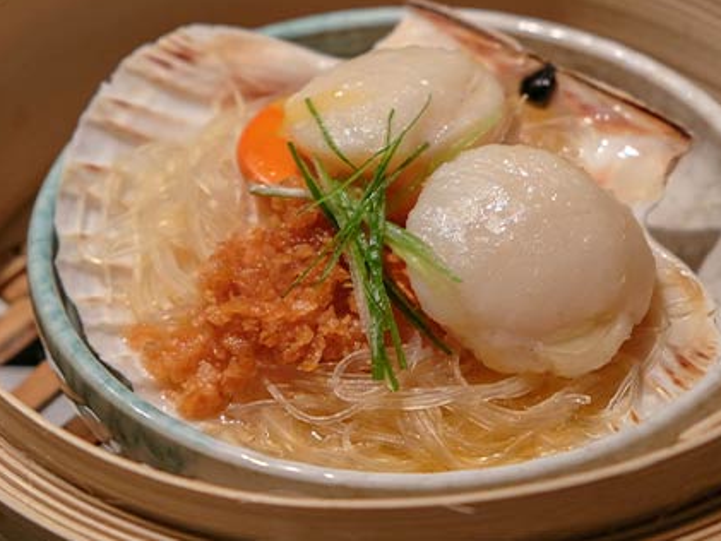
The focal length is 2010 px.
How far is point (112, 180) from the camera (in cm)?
41.9
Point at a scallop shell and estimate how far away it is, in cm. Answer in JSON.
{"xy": [276, 69], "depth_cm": 43.9}
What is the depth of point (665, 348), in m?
0.378
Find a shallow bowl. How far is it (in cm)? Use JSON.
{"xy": [685, 219], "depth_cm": 42.2}
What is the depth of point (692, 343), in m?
0.378
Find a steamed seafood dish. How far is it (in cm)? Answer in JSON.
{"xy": [379, 247], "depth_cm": 36.9}
